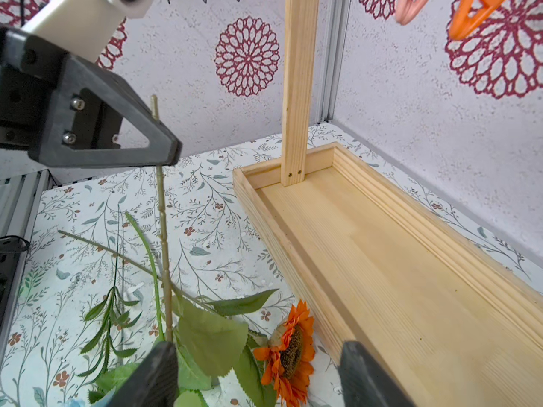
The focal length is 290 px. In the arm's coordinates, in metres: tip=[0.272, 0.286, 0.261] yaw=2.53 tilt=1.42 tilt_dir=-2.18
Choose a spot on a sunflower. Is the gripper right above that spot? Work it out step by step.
Sunflower: at (288, 356)
Spot straight below the gripper: below the image
Offset right in the image ≈ 0.026 m
Offset up in the image ≈ 0.095 m
Image right, in the arm's axes = (cos(yaw), sin(yaw)) = (cos(2.53), sin(2.53)) = (-0.819, 0.574)
Image up, in the arm's axes = (-sin(yaw), cos(yaw)) = (-0.574, -0.819)
Move = offset right · image right + offset up · image up = 0.026 · (-0.819, 0.574) + 0.095 · (-0.574, -0.819) = (-0.076, -0.063) m
Goal = tip + move = (0.272, 0.286) + (-0.076, -0.063) = (0.196, 0.223) m
Distance to move = √((-0.076)² + (-0.063)²) = 0.099 m
Lined up (within 0.02 m)? 0.099 ≥ 0.02, so no
